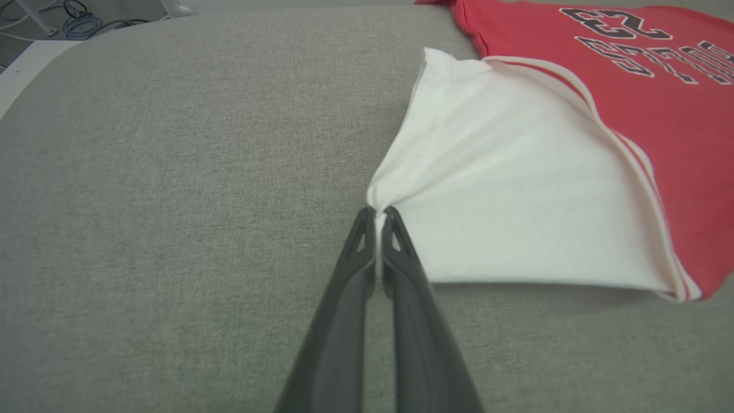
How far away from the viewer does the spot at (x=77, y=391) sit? 0.111 m
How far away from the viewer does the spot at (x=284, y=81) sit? 0.195 m
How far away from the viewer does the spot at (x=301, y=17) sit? 0.242 m
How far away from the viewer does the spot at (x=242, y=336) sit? 0.120 m
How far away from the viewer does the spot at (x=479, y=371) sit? 0.113 m
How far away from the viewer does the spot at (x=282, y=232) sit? 0.141 m
